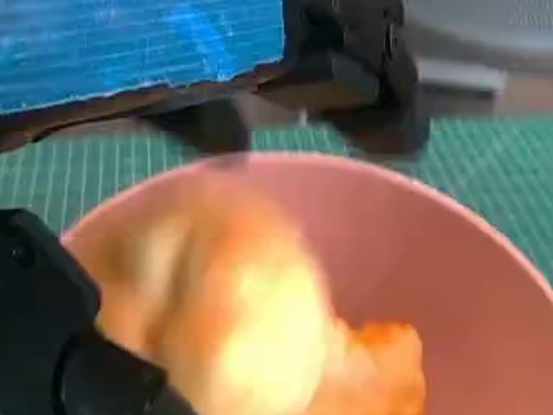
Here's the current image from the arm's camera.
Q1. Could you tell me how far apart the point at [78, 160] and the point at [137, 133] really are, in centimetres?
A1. 4.3cm

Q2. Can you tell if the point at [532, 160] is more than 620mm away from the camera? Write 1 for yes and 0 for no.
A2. 0

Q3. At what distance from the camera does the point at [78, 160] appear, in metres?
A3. 0.412m

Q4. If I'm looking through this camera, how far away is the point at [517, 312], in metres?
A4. 0.257m

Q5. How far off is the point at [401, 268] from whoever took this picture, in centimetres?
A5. 29.3cm

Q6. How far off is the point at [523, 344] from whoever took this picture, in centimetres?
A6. 25.2cm

